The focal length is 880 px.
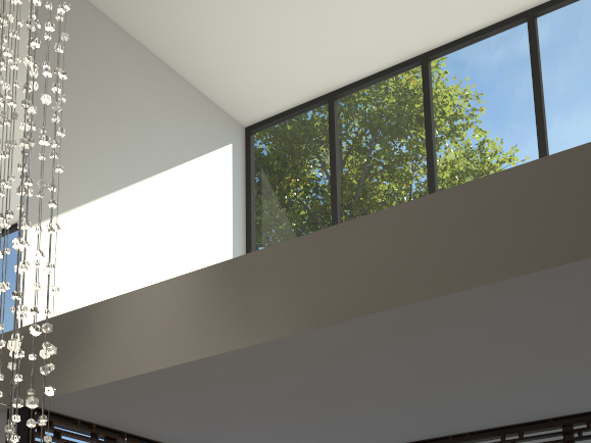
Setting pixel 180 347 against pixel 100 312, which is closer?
pixel 180 347

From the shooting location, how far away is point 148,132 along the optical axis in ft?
23.6

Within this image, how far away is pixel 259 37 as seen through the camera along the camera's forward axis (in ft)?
24.2

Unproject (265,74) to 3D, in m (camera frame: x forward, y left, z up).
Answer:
(7.77, 0.23, 1.14)

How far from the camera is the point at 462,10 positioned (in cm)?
714

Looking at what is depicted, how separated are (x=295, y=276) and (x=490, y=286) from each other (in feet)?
3.36

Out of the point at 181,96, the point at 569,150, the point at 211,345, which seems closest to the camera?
the point at 569,150

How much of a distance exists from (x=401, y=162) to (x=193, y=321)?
3108 mm

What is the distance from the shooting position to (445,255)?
3.95 m

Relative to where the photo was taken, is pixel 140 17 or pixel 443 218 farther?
pixel 140 17

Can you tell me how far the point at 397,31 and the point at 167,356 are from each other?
368cm

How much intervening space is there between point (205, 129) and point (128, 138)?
3.43 feet

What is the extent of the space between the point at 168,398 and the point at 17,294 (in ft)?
6.42

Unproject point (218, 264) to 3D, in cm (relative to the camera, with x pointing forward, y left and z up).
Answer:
(471, 40, -22)

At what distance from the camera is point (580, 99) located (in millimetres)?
6600

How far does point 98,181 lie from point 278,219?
179 cm

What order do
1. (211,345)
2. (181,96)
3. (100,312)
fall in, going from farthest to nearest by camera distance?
(181,96)
(100,312)
(211,345)

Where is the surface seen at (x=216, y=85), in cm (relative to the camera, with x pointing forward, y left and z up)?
(789, 64, 107)

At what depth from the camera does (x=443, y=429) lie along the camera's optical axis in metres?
5.85

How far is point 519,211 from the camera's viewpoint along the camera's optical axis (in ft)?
12.6

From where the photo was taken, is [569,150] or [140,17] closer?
[569,150]

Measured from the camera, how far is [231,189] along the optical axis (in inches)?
312

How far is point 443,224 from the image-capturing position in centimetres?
402
